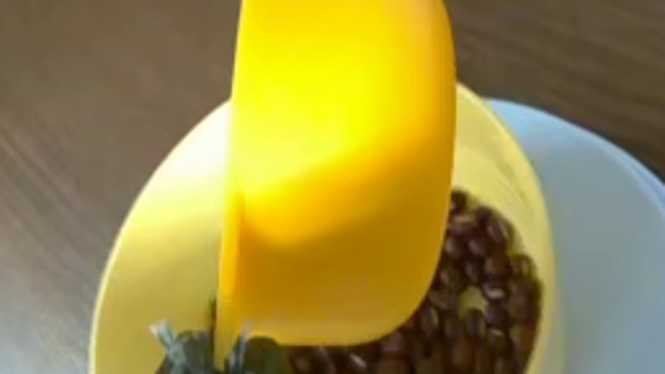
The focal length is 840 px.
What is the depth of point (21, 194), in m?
0.406
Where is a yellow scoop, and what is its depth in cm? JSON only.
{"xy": [344, 70], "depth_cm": 11.0}
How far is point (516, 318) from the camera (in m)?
0.198
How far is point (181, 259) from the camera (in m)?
0.238
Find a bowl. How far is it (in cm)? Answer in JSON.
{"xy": [155, 290], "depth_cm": 23.1}
